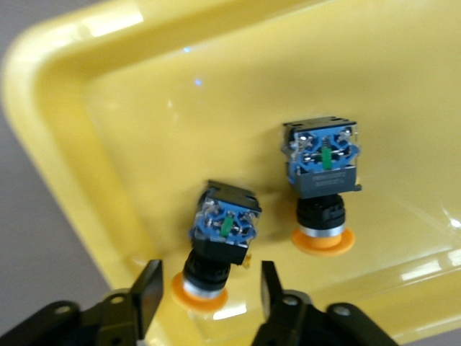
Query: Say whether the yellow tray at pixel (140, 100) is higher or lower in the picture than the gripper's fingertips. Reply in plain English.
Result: The yellow tray at pixel (140, 100) is higher in the picture.
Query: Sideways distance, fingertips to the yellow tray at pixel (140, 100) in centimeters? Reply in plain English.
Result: 4 cm to the left to line up with the yellow tray.
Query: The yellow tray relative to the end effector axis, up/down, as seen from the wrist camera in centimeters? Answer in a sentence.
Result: Moving 10 cm up aligns it.
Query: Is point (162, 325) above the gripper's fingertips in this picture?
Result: No.
